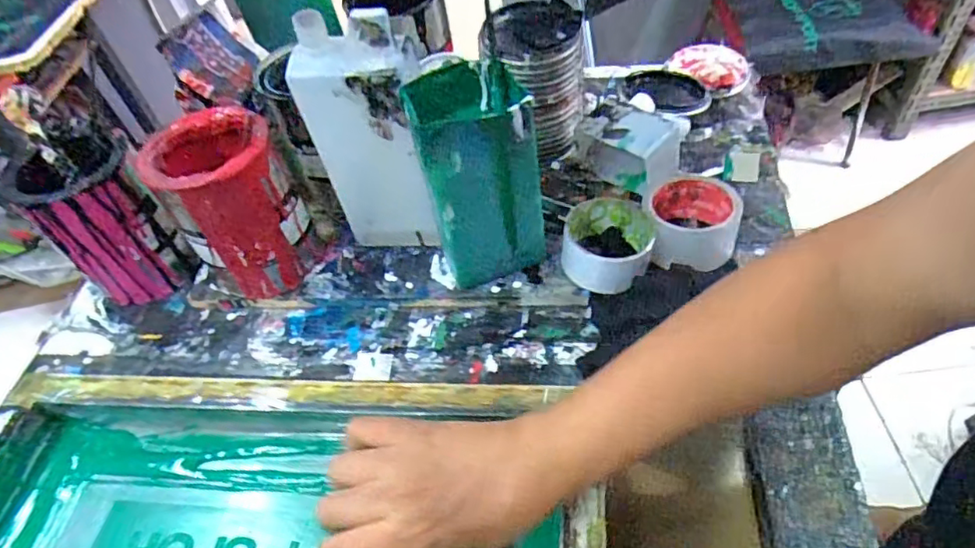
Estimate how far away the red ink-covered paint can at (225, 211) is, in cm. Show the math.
Edge pixels: (171, 122), (298, 288)
Real size ≈ 20.1 cm
Apparent size = √((298 − 171)² + (288 − 122)²) = 209 px
Focal length ≈ 590 px
Distance from the camera = focal length × real size / apparent size = 590 × 20.1 / 209 = 56.7 cm
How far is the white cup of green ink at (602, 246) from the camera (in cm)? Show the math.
Edge pixels: (607, 196), (607, 296)
Real size ≈ 9.5 cm
Apparent size = 296 − 196 = 100 px
Distance from the camera = focal length × real size / apparent size = 590 × 9.5 / 100 = 56.0 cm
